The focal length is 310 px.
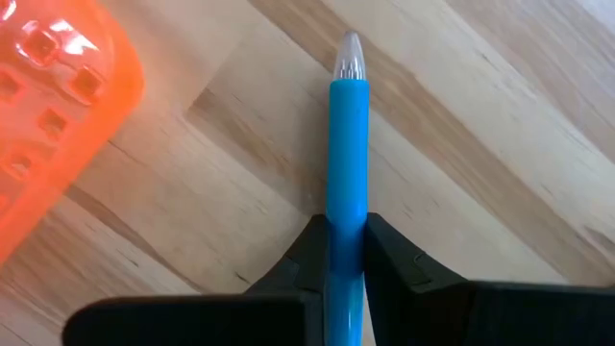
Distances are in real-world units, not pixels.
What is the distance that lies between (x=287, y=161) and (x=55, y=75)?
0.255ft

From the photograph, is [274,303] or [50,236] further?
[50,236]

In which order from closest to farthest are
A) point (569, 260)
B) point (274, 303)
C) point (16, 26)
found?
point (274, 303), point (16, 26), point (569, 260)

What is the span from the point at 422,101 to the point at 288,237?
66mm

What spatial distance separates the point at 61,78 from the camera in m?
0.097

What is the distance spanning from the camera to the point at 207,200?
106mm

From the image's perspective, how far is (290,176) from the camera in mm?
107

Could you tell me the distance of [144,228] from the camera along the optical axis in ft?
0.347

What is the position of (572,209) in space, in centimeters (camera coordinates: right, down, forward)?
(9.7, 1.3, 11.5)

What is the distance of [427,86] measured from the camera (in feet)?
0.351

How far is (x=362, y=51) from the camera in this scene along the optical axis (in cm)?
10.5

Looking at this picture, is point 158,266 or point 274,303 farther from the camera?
point 158,266

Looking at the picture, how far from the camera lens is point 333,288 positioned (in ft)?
0.313

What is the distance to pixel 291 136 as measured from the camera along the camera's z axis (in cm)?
10.6

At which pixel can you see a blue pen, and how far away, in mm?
[348, 125], 94 mm

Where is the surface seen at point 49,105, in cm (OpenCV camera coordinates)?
(-8.3, -2.2, 9.7)

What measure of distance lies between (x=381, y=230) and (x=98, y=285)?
99 mm

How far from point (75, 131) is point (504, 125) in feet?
0.476
